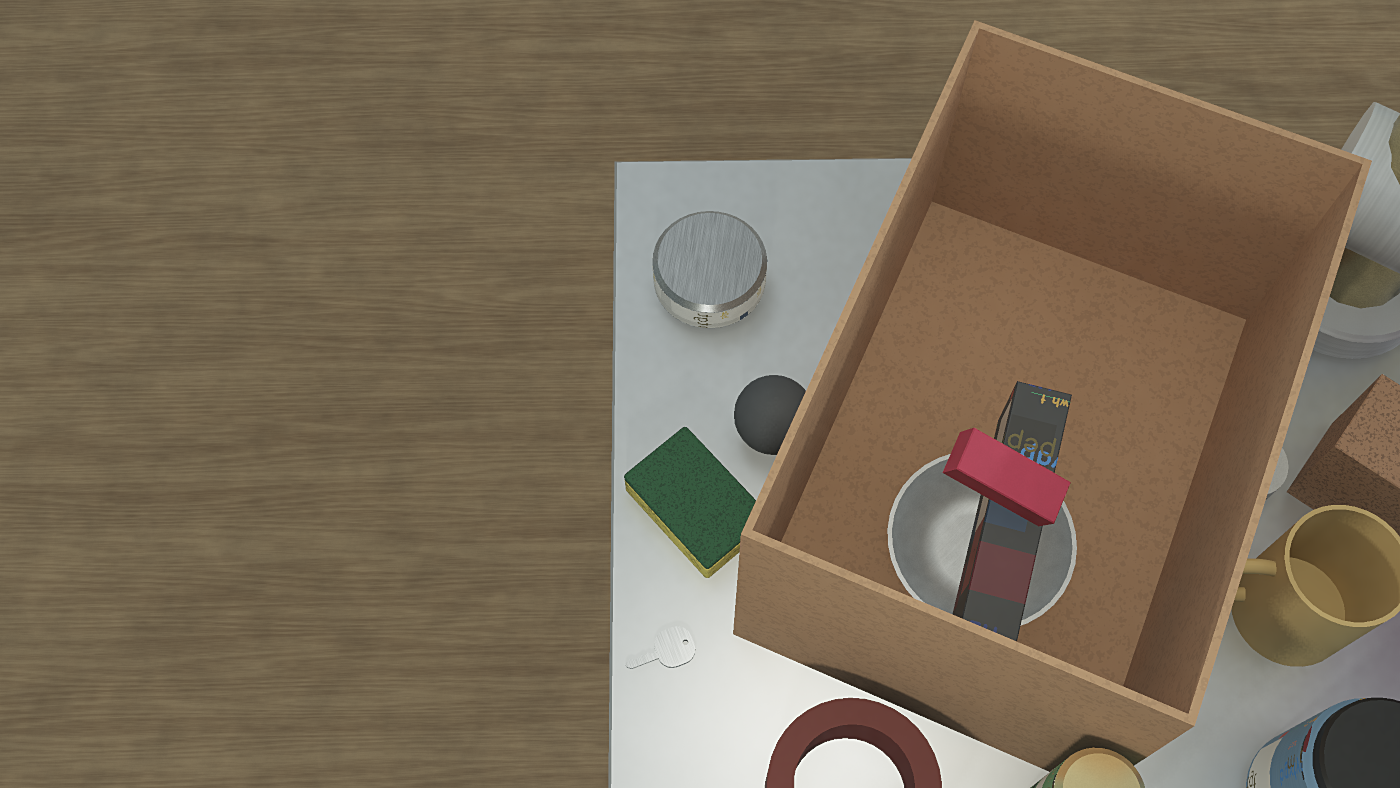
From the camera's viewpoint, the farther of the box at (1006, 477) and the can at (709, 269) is the can.
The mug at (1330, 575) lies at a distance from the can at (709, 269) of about 19 inches.
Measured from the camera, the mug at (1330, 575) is 41 inches away.
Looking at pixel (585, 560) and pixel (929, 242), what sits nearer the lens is pixel (929, 242).
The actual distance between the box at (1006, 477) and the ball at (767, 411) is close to 8 inches.
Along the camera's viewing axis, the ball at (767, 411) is 41 inches out.
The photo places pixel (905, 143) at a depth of 80 inches.
